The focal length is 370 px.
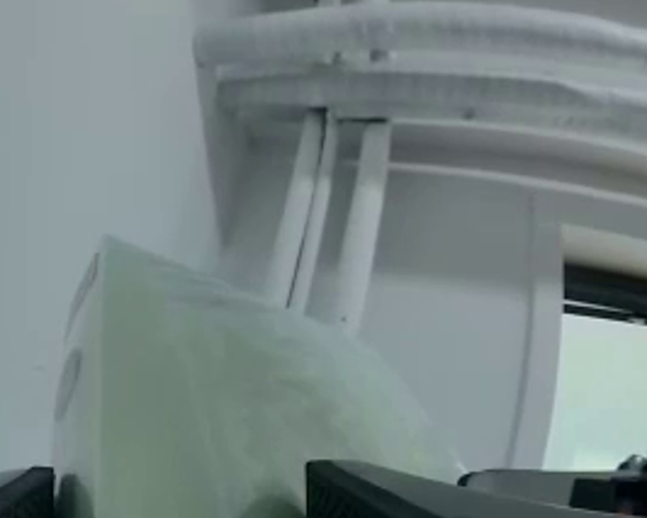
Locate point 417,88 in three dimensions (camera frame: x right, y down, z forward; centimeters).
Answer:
(27.3, -45.6, 102.5)

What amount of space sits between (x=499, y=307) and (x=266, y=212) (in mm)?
802

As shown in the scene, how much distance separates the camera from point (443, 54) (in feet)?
3.377

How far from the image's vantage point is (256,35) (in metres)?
0.918

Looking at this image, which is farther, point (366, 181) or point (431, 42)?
point (366, 181)

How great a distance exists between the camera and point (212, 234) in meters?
1.196

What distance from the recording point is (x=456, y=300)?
3.828 feet

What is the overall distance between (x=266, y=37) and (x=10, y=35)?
656 millimetres

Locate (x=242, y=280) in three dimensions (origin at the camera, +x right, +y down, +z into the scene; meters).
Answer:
(-0.267, 0.072, 1.221)

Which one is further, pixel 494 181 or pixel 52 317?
pixel 494 181

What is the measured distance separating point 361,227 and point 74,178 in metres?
0.723

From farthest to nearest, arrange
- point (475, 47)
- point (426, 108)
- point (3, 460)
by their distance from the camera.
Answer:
point (426, 108)
point (475, 47)
point (3, 460)

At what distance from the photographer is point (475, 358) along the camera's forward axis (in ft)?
3.629

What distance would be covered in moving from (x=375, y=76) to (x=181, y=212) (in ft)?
2.197

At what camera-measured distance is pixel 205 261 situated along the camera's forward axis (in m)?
1.166

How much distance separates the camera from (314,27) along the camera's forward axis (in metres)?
0.891

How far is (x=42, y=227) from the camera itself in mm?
513

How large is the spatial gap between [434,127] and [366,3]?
19.06 inches

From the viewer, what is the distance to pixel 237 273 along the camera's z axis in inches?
48.45

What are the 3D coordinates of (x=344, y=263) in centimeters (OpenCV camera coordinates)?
(5.4, 1.2, 99.8)

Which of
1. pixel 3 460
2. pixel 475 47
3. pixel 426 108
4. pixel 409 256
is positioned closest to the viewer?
pixel 3 460

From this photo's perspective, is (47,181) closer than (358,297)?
Yes

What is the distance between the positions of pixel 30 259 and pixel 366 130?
0.983m
